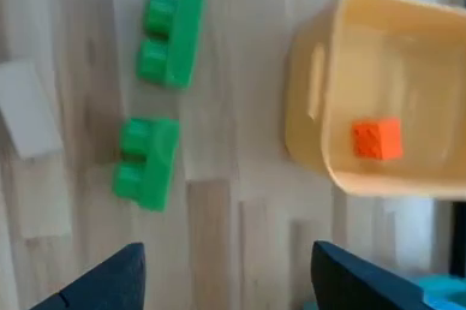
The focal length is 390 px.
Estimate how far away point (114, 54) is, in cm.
28.0
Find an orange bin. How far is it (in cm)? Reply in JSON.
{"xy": [435, 65], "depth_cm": 35.7}
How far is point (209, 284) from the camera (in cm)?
32.9
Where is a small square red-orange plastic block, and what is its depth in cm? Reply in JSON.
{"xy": [376, 135], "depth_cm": 32.2}
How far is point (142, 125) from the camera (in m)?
0.270
